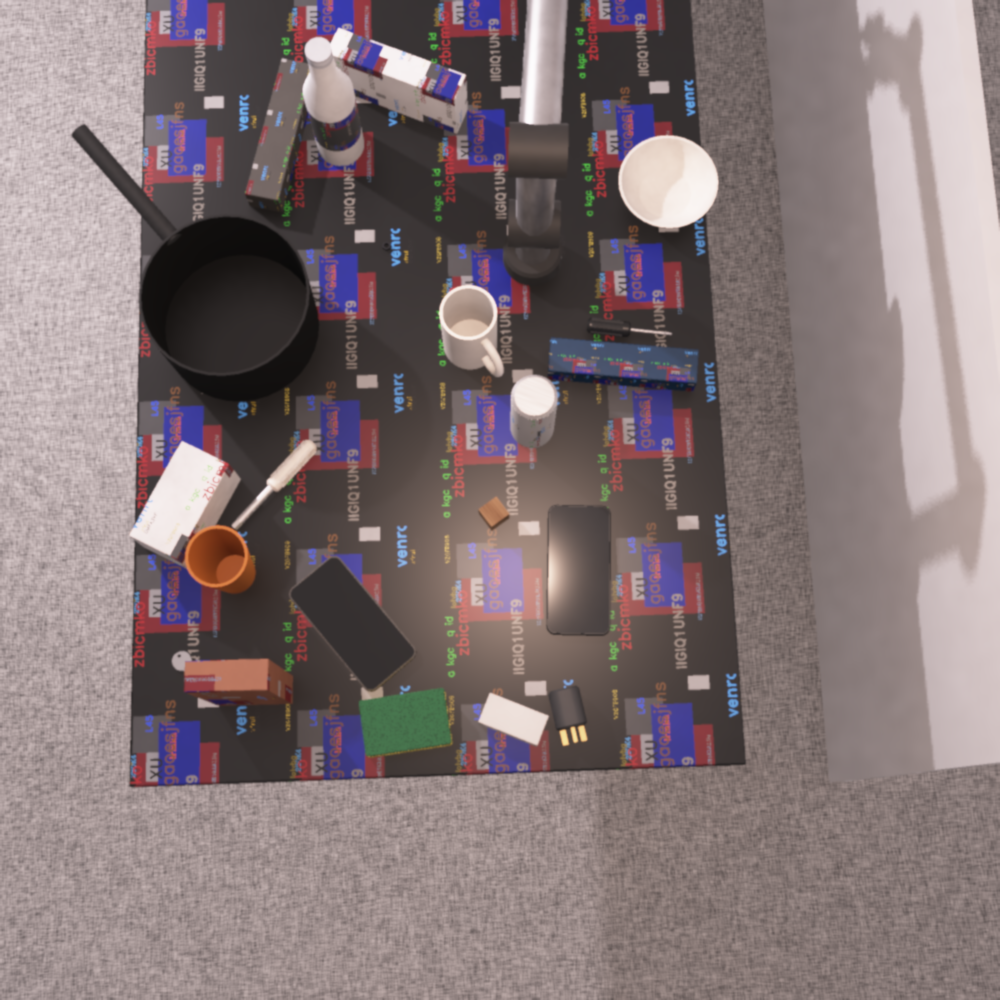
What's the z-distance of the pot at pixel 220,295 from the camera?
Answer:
1.79 metres
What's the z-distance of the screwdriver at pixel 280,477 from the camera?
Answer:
1.72 metres
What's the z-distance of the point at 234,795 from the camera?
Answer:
2.42 metres
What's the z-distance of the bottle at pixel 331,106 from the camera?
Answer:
1.69 metres
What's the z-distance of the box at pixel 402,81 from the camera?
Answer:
1.76 metres
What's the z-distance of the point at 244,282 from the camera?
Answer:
1.79 metres
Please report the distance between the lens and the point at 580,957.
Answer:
2.36 metres
